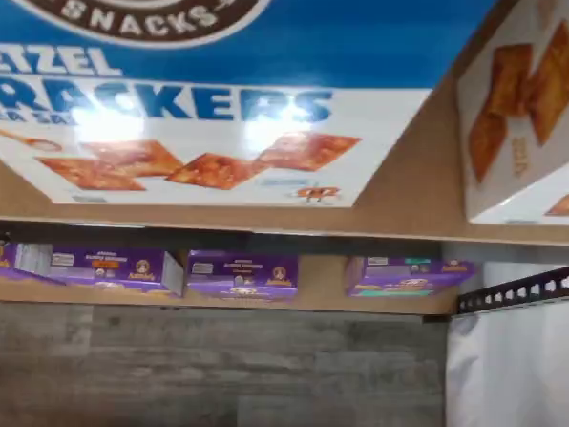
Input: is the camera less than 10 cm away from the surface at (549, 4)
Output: No.
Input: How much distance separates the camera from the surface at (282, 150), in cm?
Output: 18.8
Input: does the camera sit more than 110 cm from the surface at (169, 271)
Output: No.
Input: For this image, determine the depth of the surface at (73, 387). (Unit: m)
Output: 0.929
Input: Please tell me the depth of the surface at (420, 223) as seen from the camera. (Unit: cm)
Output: 27.8
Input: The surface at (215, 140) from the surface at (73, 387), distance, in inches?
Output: 34.1
